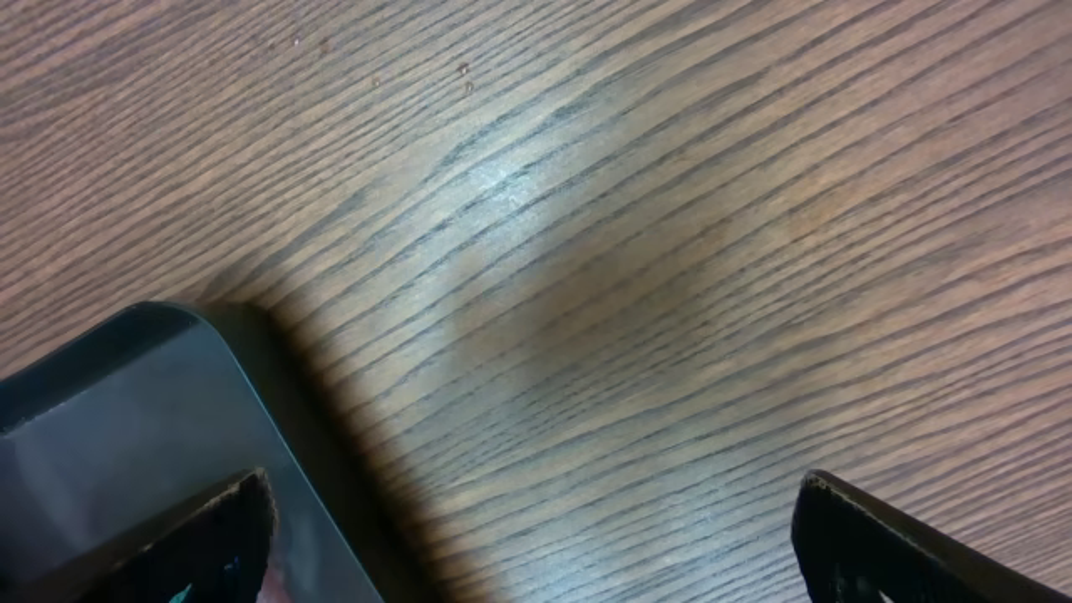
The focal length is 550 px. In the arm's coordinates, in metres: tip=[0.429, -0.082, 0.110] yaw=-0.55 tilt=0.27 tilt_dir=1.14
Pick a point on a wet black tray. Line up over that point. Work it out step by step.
Wet black tray: at (164, 404)
Going straight down, the gripper lands at: (542, 343)
Gap right in the picture ≈ -0.152 m
Gap up in the picture ≈ -0.028 m
Picture right, in the arm's axes = (cos(yaw), sin(yaw)) = (cos(-0.55), sin(-0.55)) = (0.853, -0.523)
Picture up, in the arm's axes = (-sin(yaw), cos(yaw)) = (0.523, 0.853)
Move = gap right · picture right + gap up · picture up = -0.152 · (0.853, -0.523) + (-0.028) · (0.523, 0.853) = (-0.144, 0.056) m
Goal = tip + move = (0.429, -0.082) + (-0.144, 0.056) = (0.285, -0.026) m
Length of the move = √((-0.144)² + 0.056²) = 0.155 m
Lined up before the move (within 0.02 m)? 0.155 ≥ 0.02, so no
